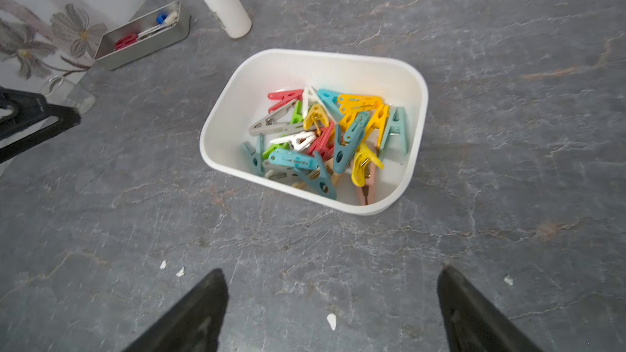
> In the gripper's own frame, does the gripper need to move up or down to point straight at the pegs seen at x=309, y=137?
down
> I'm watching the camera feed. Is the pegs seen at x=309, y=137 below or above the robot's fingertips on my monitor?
above
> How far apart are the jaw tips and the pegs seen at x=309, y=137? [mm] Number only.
211
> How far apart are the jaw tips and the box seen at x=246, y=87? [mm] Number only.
291
